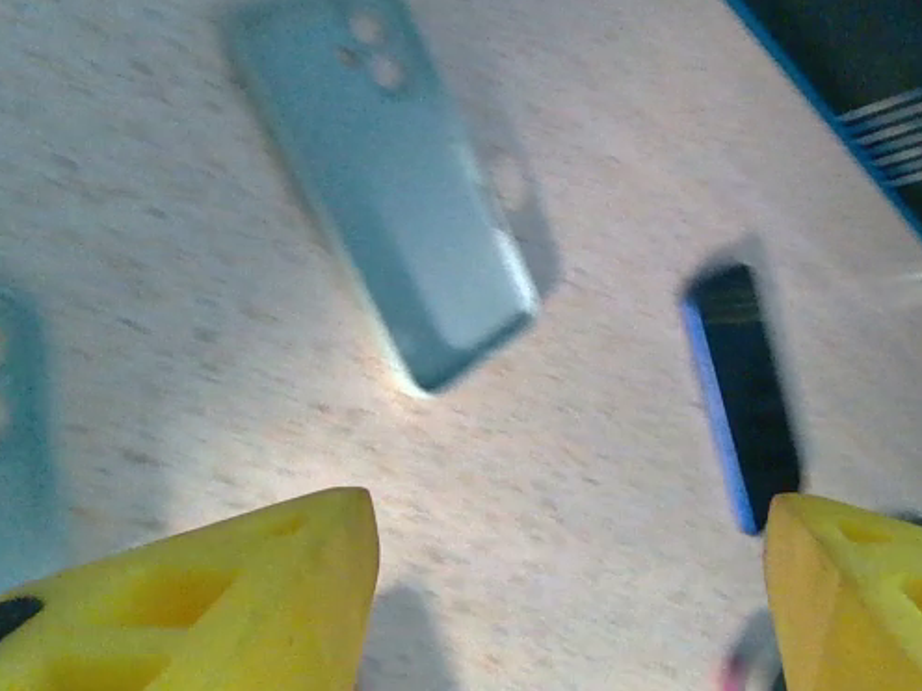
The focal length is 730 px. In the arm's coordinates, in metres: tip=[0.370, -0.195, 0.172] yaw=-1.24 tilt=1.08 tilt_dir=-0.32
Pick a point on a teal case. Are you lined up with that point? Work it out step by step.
Teal case: pixel (402, 177)
Where the gripper would land, going straight down: (135, 504)
Error right in the picture ≈ 0.074 m
Error up in the picture ≈ 0.120 m
Picture right, in the arm's axes = (cos(yaw), sin(yaw)) = (cos(-1.24), sin(-1.24)) = (0.325, -0.946)
Picture up, in the arm's axes = (-sin(yaw), cos(yaw)) = (0.946, 0.325)
Move = error right × picture right + error up × picture up = 0.074 × (0.325, -0.946) + 0.120 × (0.946, 0.325) = (0.138, -0.031) m
New position = tip + move = (0.370, -0.195) + (0.138, -0.031) = (0.508, -0.226) m
Length of the move = √(0.138² + (-0.031)²) = 0.141 m
Lined up (within 0.02 m)? 0.141 ≥ 0.02, so no
